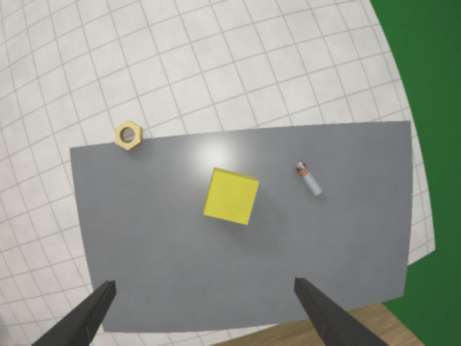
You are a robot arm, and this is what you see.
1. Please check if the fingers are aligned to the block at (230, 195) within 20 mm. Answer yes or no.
no
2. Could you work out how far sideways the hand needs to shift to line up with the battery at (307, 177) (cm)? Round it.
13 to the right
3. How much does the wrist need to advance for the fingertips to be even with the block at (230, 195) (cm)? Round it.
20
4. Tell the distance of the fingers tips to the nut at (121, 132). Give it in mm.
279
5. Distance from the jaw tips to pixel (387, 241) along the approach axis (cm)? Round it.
25
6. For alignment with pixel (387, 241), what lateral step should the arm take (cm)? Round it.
28 to the right
